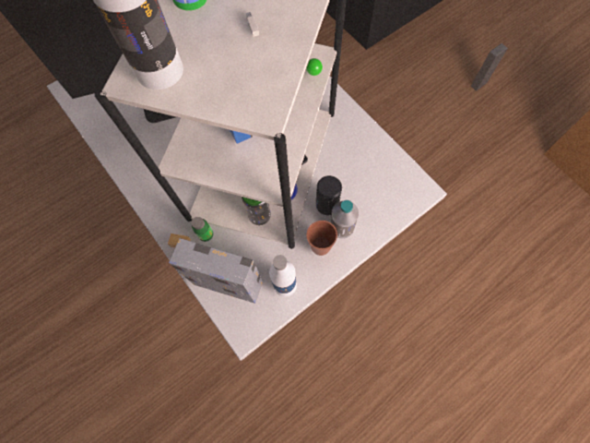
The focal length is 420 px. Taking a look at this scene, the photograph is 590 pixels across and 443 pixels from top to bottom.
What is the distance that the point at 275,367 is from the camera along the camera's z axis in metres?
1.698

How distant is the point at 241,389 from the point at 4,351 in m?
0.972

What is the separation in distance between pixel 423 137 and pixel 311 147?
1030 mm

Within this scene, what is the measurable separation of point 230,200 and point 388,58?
1.502m

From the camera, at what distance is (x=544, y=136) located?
2.050 meters

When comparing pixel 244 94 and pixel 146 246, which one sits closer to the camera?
pixel 244 94

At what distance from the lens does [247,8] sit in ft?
2.424

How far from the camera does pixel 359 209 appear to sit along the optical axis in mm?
1180

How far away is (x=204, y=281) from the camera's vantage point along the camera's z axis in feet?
3.270

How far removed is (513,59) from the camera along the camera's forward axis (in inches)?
87.56

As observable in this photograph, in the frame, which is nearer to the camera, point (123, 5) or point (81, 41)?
point (123, 5)

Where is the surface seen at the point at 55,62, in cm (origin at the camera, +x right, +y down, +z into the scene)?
(-60.5, -40.2, 109.6)

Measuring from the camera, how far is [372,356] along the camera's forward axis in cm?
170.1

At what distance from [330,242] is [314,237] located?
4.4 centimetres

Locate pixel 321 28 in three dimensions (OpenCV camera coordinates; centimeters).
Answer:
(14.7, -107.0, 232.8)

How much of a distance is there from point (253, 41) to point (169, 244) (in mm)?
610

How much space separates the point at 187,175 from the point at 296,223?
1.146 feet

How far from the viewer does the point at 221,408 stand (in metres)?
1.651

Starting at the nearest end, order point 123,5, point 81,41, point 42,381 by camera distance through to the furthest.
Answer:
point 123,5
point 81,41
point 42,381

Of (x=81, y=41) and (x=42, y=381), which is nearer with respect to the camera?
(x=81, y=41)

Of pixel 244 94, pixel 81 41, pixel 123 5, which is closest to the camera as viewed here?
pixel 123 5

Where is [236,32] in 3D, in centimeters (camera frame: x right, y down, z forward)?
(-9.9, -32.0, 72.0)

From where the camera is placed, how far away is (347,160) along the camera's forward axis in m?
1.236
